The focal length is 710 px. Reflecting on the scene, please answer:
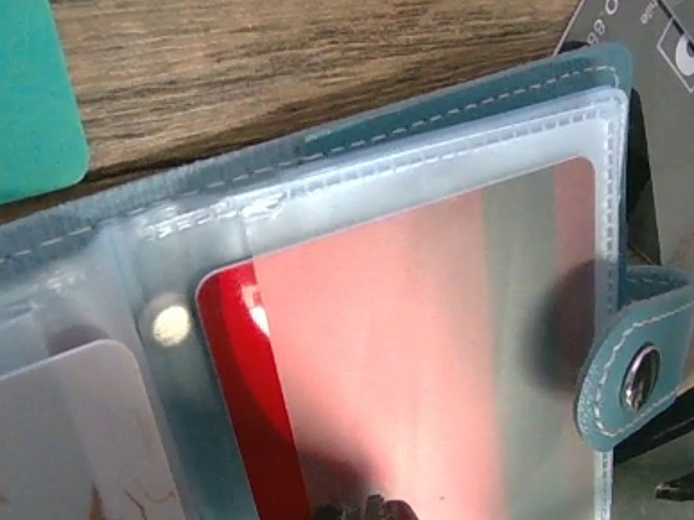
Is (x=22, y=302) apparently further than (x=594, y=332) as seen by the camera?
No

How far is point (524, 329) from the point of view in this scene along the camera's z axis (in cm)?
9.5

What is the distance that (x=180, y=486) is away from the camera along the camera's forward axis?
0.074 m

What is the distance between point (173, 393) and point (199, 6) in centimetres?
4.1

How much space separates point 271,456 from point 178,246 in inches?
1.15

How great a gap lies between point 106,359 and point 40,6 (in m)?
0.033

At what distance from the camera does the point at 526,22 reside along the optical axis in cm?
9.9

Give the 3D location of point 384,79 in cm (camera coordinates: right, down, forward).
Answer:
(0.5, -2.2, 8.9)

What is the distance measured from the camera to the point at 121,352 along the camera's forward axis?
66mm

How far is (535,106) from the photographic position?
0.295 ft

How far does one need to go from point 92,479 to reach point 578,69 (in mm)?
80

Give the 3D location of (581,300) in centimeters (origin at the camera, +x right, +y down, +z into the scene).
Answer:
(3.3, 0.6, 9.7)

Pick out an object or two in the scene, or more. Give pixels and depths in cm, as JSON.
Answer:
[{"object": "red card", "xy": [424, 372], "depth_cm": 9.0}, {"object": "teal-blue card holder", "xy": [463, 101], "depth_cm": 8.8}]

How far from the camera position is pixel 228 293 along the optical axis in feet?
0.246

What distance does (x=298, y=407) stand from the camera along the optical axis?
83mm

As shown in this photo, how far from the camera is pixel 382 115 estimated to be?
83 mm

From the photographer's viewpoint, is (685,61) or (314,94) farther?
(685,61)

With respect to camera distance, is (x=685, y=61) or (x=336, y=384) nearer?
(x=336, y=384)
